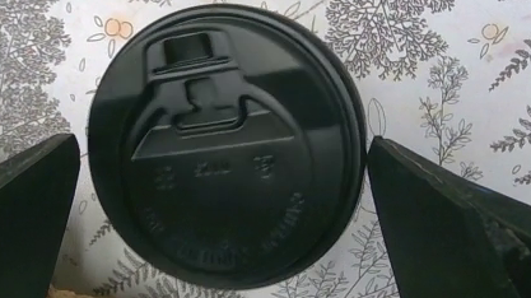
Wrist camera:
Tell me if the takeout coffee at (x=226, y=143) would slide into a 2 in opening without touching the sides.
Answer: No
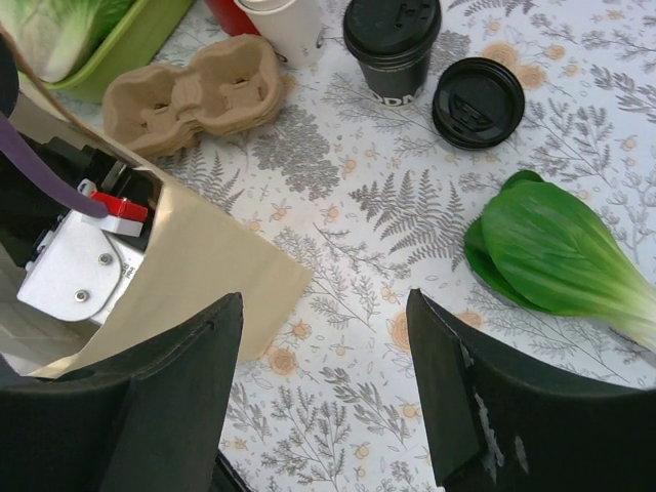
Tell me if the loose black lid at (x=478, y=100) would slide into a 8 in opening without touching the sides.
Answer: Yes
